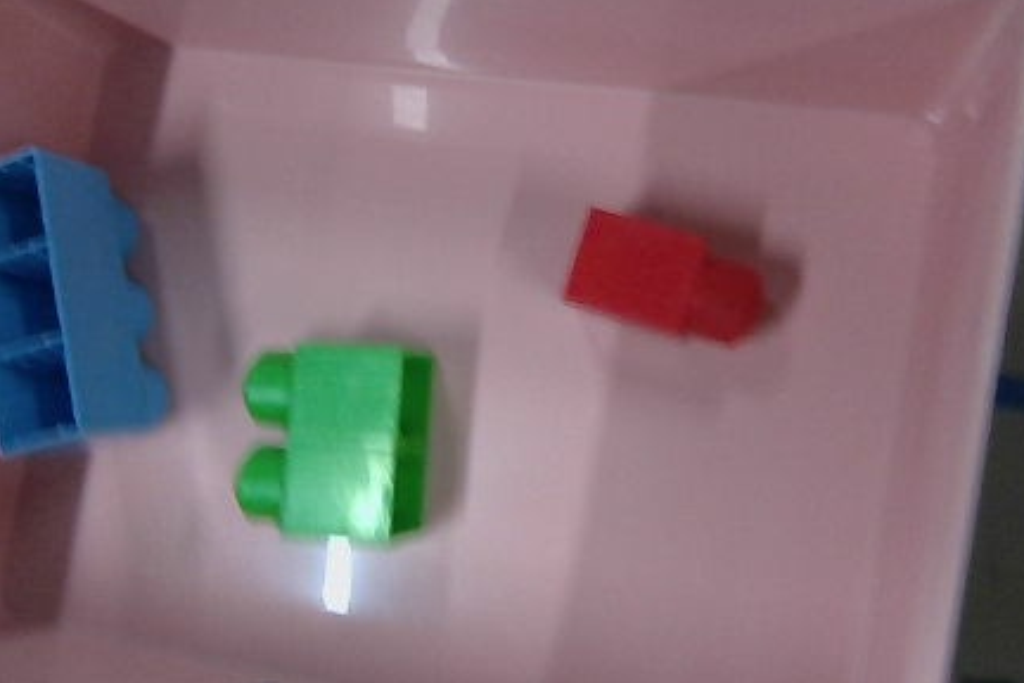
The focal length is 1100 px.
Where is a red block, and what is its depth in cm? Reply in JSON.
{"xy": [650, 276], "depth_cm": 33.0}
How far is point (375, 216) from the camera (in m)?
0.386
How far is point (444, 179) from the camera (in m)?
0.381
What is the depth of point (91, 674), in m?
0.364
